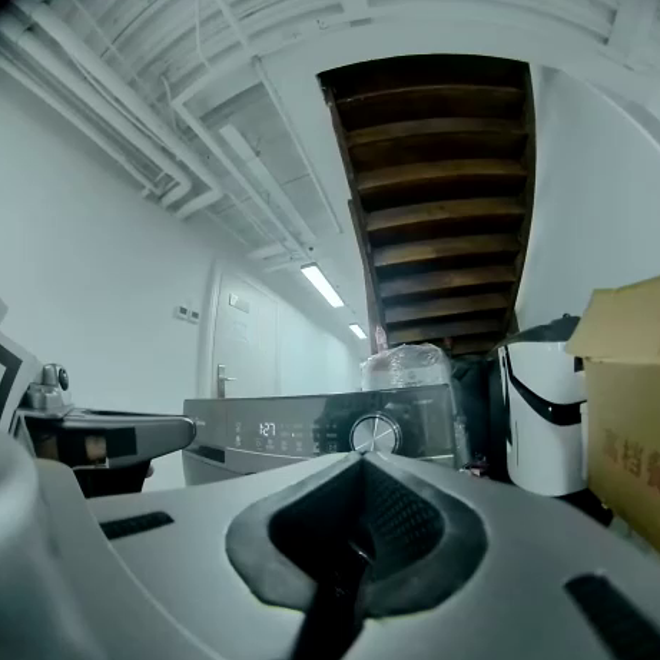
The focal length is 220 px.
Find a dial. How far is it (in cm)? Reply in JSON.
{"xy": [377, 434], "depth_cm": 26.1}
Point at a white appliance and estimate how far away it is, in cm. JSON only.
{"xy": [541, 380], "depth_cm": 86.9}
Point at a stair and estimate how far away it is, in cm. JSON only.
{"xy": [427, 232], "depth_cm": 144.5}
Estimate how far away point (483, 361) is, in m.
1.741
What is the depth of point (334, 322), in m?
4.641
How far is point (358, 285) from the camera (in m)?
3.306
